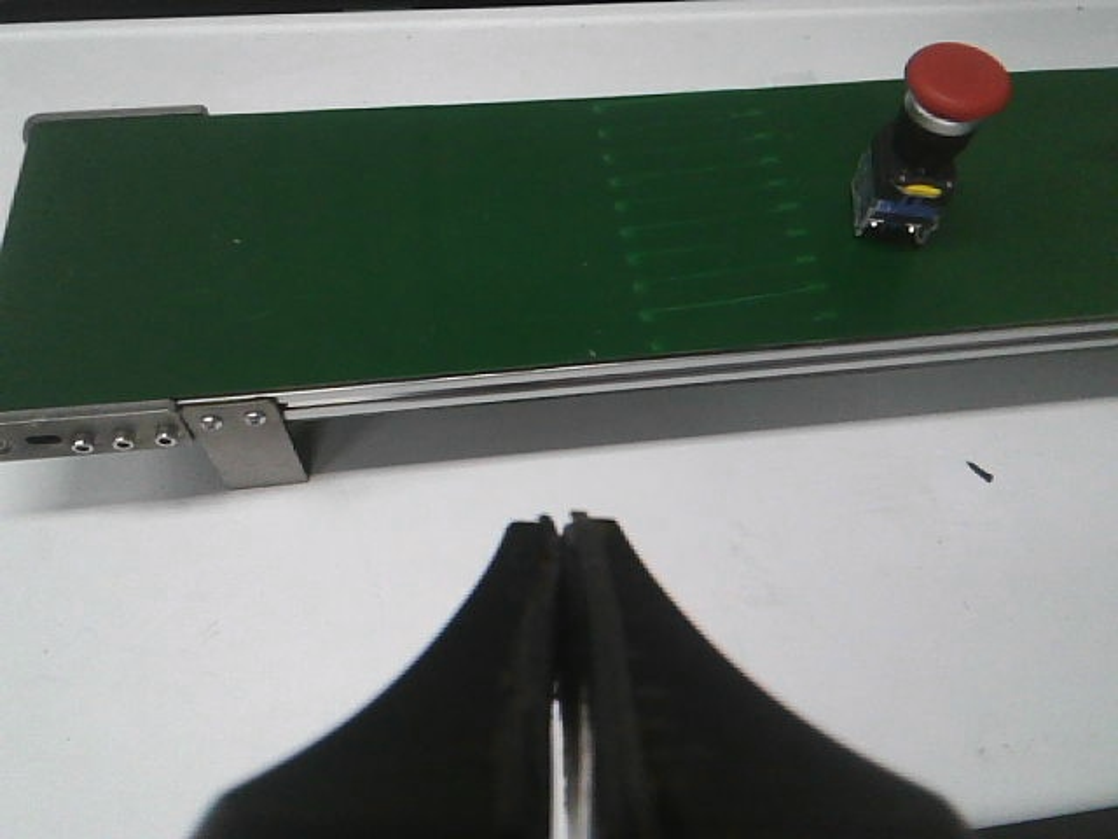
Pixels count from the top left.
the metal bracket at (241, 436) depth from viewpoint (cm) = 33
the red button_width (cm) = 4
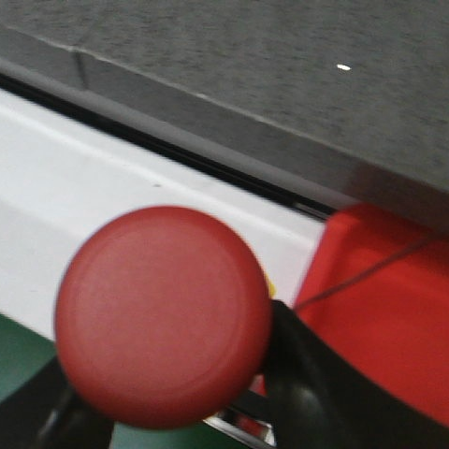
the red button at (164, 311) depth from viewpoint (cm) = 8
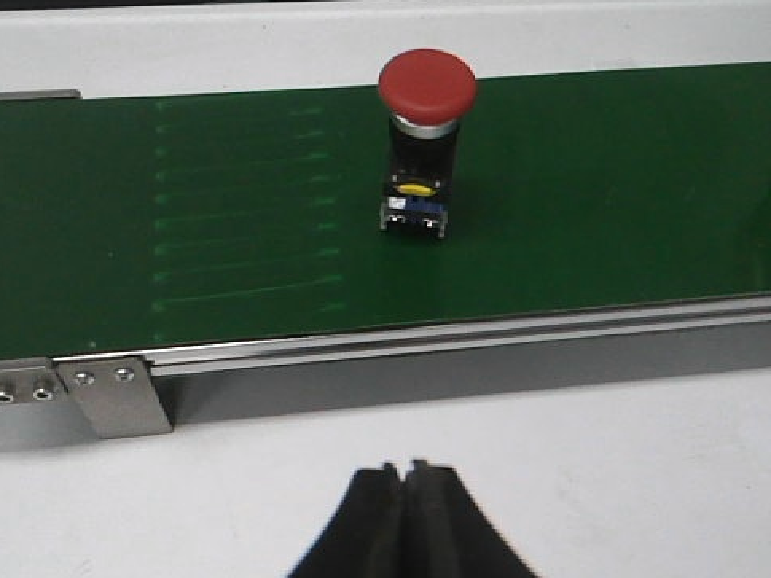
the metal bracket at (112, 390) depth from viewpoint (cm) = 33
